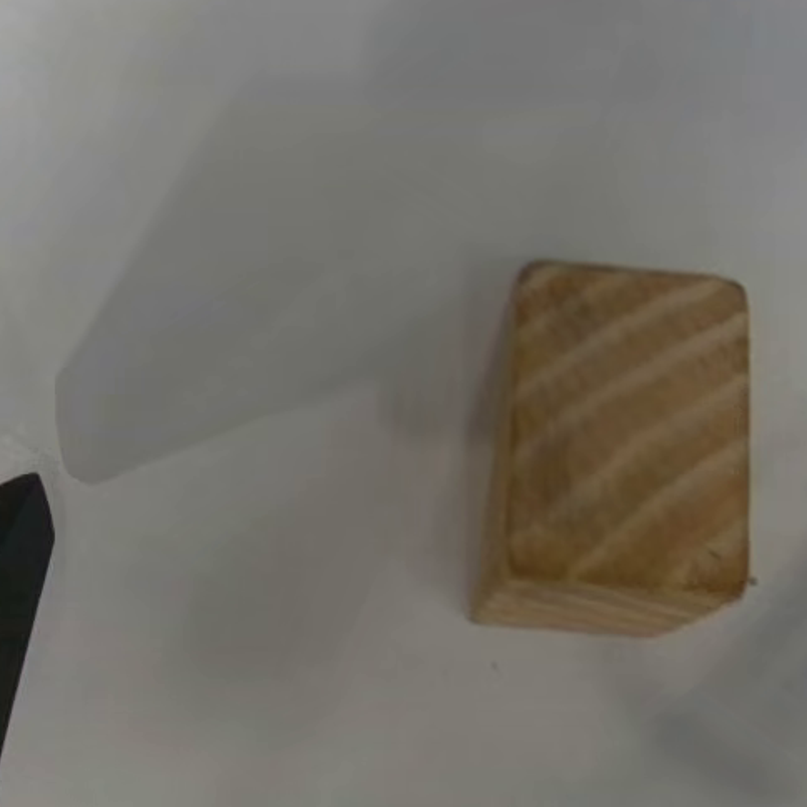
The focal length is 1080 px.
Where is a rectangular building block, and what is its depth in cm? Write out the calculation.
Position in the image: (621, 443)
Endpoints: (496, 441), (749, 462)
Size in pixels = √((749 - 496)² + (462 - 441)²) = 254 px
True size ≈ 2.6 cm
Distance = focal length × true size / size in pixels = 1080 × 2.6 / 254 = 11.1 cm
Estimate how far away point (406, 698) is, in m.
0.15
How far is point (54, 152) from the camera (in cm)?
11.2
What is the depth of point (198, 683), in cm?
15.0
